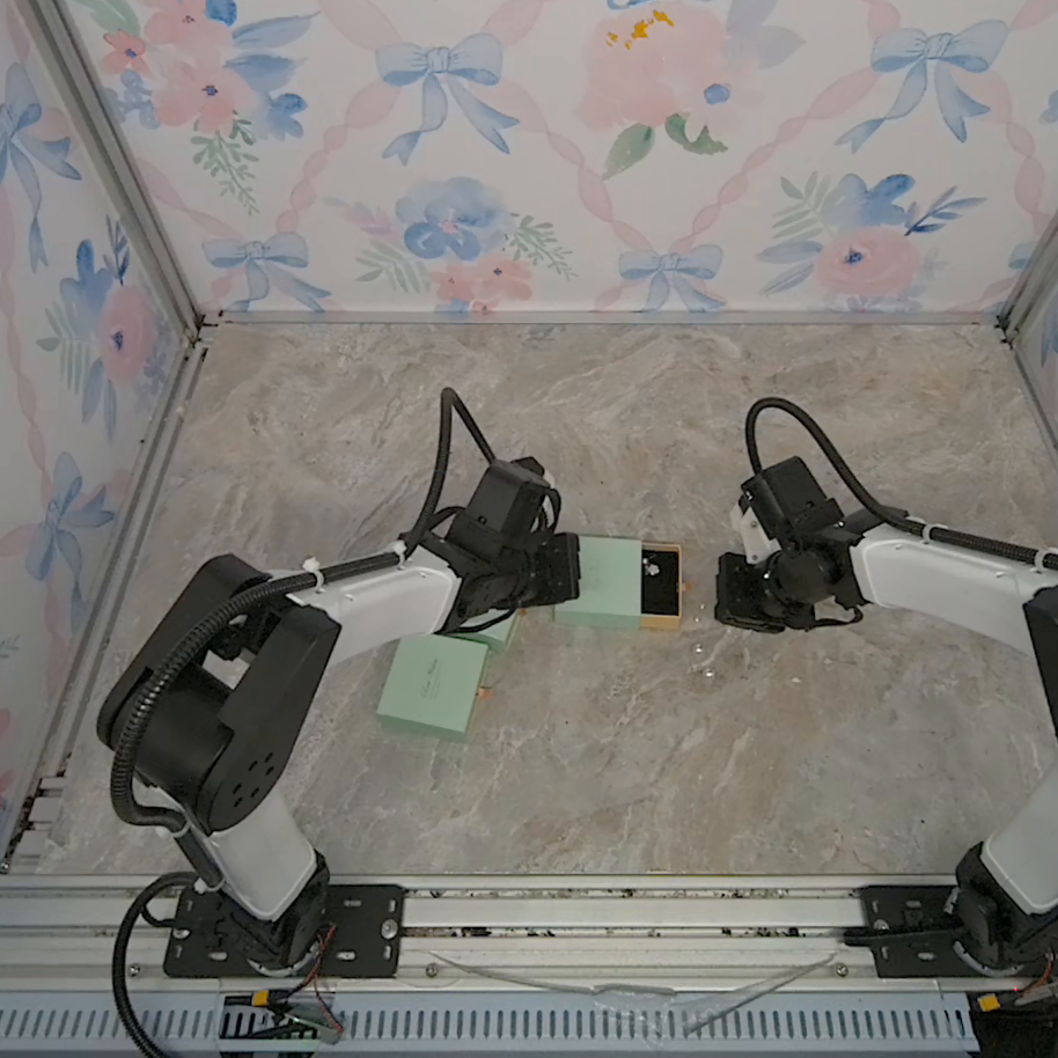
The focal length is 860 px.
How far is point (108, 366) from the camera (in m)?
1.072
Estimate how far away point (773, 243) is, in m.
1.180
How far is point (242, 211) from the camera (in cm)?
112.8
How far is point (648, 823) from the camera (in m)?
0.820
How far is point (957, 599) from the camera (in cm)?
59.2
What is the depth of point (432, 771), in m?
0.848
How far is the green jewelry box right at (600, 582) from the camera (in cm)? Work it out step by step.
Actual size ≈ 10.5 cm
Edges: (596, 628), (604, 537)
Size in pixels = √((604 − 596)² + (628 − 537)²) = 91 px
Depth = focal length × actual size / size in pixels = 860 × 10.5 / 91 = 99.2 cm
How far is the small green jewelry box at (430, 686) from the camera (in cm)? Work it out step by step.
Actual size ≈ 9.9 cm
Edges: (381, 686), (479, 686)
Size in pixels = 479 − 381 = 98 px
Depth = focal length × actual size / size in pixels = 860 × 9.9 / 98 = 86.9 cm
